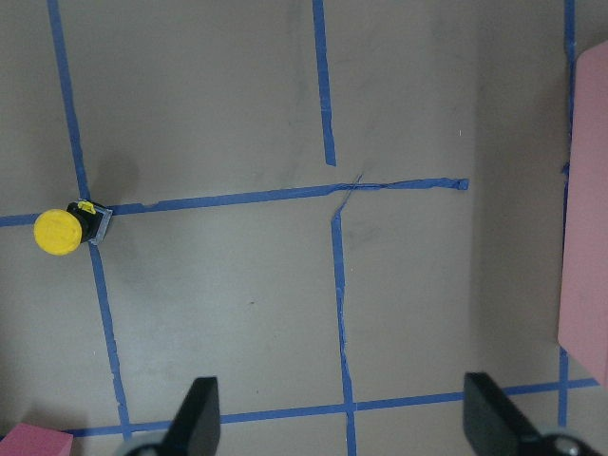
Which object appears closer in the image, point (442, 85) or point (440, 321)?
point (442, 85)

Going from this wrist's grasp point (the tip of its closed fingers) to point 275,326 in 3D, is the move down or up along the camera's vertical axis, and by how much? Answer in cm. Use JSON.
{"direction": "down", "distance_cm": 4.3}

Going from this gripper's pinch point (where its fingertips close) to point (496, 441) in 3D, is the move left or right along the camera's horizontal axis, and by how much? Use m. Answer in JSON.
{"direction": "right", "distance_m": 0.041}

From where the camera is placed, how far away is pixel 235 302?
45.2cm

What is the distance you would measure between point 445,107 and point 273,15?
7.22 inches

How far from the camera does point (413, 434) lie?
1.578 feet

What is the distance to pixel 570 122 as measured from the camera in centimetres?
42.7

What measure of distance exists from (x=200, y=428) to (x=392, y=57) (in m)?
0.380

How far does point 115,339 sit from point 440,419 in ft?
1.169

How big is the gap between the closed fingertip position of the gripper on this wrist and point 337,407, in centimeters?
34.1

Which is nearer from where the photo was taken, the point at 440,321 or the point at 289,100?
the point at 289,100

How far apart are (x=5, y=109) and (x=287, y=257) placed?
303 mm

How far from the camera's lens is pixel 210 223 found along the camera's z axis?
43.7 centimetres

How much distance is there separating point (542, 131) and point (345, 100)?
196 mm

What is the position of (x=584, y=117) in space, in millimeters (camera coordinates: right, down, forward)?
(259, -104, 408)

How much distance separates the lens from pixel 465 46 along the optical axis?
41.4cm

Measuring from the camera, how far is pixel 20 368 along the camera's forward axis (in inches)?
18.07

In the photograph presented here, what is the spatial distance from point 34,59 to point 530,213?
500 mm

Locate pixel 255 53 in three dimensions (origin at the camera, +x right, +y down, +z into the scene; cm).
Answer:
(-4.7, -16.4, 41.1)

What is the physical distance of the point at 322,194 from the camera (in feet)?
1.427

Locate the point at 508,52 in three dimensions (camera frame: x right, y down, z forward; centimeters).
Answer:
(19.2, -16.7, 41.6)

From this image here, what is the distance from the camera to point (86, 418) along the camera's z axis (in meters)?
0.470

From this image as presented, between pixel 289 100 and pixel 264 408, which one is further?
pixel 264 408

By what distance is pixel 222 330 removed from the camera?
45.6 centimetres

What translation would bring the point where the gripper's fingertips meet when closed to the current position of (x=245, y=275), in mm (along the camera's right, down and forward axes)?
(-73, -12, 287)
